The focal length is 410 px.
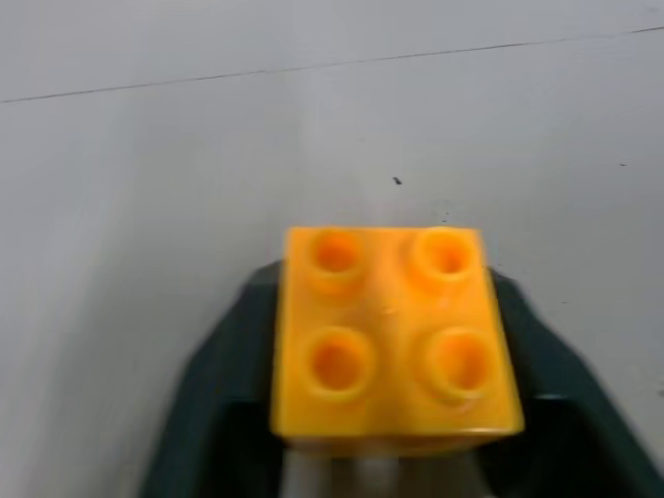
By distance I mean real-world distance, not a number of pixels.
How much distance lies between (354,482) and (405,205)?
0.072 metres

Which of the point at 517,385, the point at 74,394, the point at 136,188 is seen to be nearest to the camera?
the point at 517,385

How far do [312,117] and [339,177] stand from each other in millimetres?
28

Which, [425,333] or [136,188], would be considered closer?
[425,333]

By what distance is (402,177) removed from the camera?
122 mm

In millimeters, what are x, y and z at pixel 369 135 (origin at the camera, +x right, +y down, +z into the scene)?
(12, -37, 132)

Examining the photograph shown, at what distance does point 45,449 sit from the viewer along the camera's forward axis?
0.267ft

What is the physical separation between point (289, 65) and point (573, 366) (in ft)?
0.440

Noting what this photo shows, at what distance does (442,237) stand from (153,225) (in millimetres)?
80

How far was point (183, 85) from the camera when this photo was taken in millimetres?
147

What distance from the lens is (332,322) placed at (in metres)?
0.065

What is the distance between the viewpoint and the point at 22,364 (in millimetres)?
91

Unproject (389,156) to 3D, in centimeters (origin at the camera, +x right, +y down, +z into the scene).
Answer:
(1.8, -2.9, 12.7)

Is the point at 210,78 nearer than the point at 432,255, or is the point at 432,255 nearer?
the point at 432,255

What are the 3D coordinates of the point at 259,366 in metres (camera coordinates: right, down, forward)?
(-0.011, 0.018, 0.063)

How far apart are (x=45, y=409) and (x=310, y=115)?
0.356 ft

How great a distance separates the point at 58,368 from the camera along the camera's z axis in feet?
0.297

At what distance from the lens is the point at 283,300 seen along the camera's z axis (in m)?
0.068

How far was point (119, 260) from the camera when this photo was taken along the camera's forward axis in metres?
0.106

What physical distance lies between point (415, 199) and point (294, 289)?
0.063m

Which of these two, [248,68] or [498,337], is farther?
[248,68]

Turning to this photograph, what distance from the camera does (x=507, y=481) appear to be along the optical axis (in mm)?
69

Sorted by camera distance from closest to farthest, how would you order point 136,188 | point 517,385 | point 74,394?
point 517,385, point 74,394, point 136,188
